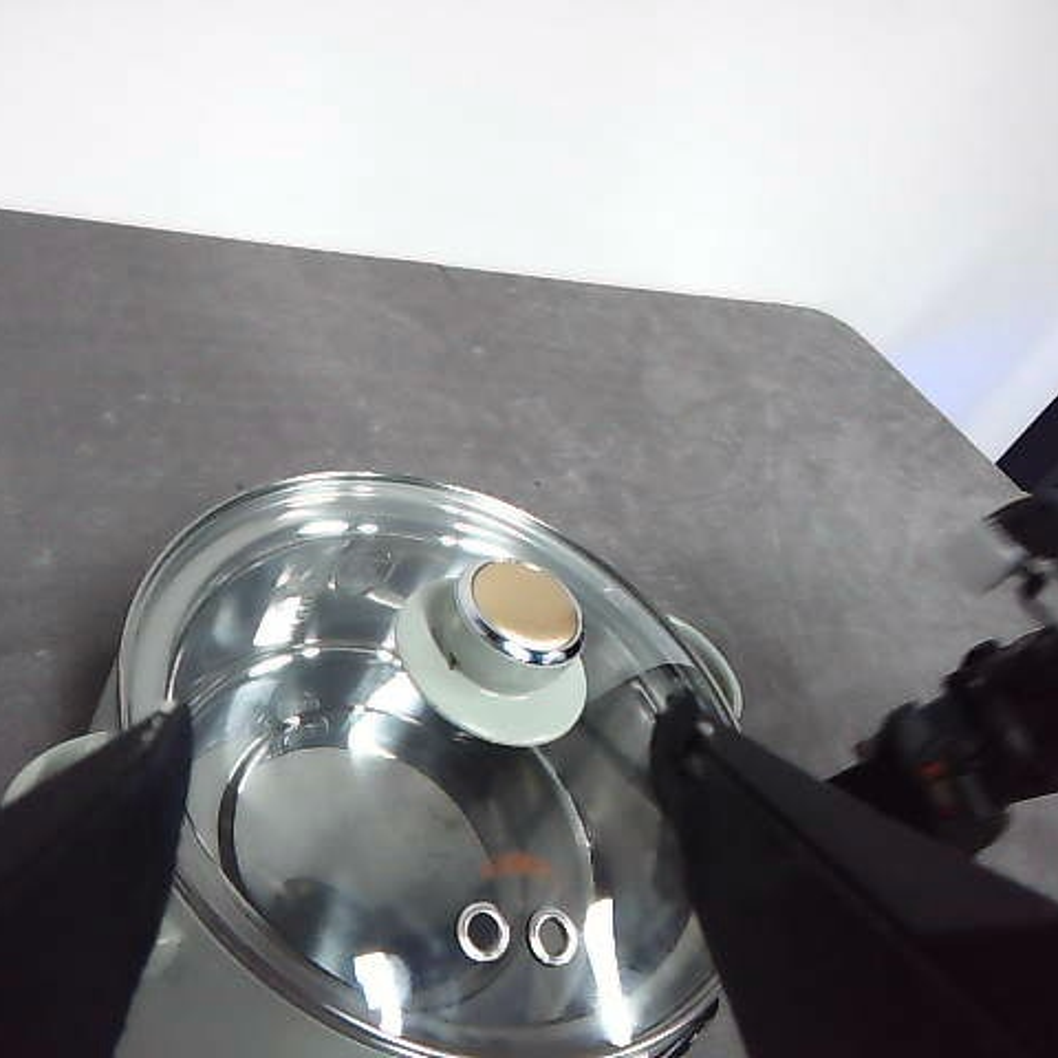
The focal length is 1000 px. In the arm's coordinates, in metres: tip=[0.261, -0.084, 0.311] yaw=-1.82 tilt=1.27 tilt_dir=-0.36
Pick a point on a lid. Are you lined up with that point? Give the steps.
Lid: pixel (411, 761)
Going straight down, the gripper lands: below the picture
Gap right in the picture ~ 0.080 m
Gap up in the picture ~ 0.206 m
Picture right, in the arm's axes = (cos(yaw), sin(yaw)) = (cos(-1.82), sin(-1.82)) = (-0.247, -0.969)
Picture up, in the arm's axes = (-sin(yaw), cos(yaw)) = (0.969, -0.247)
Move = gap right * picture right + gap up * picture up = 0.080 * (-0.247, -0.969) + 0.206 * (0.969, -0.247) = (0.180, -0.128) m
New position = tip + move = (0.261, -0.084) + (0.180, -0.128) = (0.441, -0.212) m
Length of the move = sqrt(0.180**2 + (-0.128)**2) = 0.221 m
Lined up (within 0.02 m)? 0.221 >= 0.02, so no
